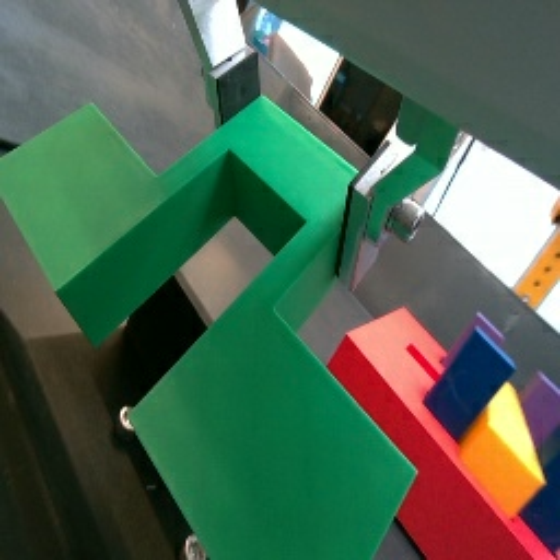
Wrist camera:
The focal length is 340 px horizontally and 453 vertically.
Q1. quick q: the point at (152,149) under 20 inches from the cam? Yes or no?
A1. Yes.

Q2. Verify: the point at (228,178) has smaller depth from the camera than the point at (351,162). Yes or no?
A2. Yes.

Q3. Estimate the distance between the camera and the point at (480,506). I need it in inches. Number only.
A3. 8.3

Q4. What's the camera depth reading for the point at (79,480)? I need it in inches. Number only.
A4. 5.0

